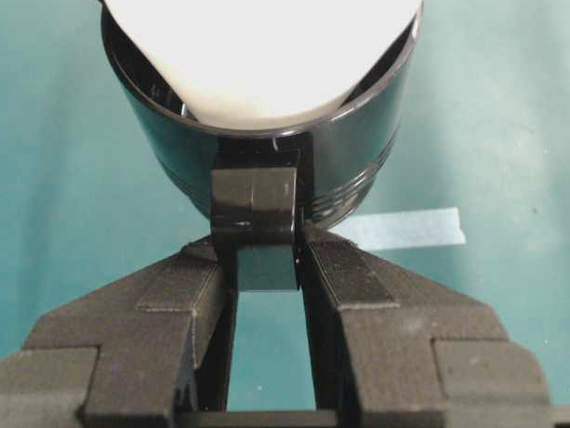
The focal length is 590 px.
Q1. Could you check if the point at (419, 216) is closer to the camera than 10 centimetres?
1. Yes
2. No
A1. 2

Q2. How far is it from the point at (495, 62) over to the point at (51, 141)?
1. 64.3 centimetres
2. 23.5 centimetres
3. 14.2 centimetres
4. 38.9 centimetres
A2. 2

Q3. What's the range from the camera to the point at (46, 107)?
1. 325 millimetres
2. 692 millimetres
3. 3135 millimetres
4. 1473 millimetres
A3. 1

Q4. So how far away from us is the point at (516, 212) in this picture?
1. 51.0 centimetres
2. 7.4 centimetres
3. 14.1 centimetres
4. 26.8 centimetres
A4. 4

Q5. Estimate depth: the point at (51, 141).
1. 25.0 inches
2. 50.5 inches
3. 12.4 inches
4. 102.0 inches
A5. 3

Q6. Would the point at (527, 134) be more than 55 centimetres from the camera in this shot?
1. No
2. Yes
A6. 1

